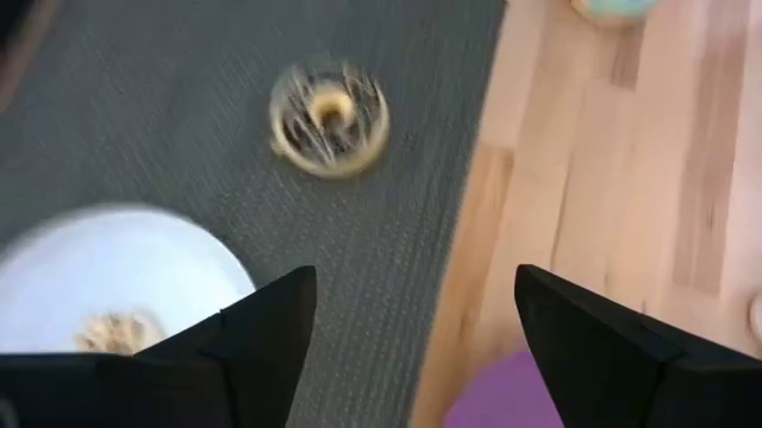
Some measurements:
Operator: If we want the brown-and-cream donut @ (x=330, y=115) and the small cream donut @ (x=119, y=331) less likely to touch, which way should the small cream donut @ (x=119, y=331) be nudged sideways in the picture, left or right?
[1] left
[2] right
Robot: 1
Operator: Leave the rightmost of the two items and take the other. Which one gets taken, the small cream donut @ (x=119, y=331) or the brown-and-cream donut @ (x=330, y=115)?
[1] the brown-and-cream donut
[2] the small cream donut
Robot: 2
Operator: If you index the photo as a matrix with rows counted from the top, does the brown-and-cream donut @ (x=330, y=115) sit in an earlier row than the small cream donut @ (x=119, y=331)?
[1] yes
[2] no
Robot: 1
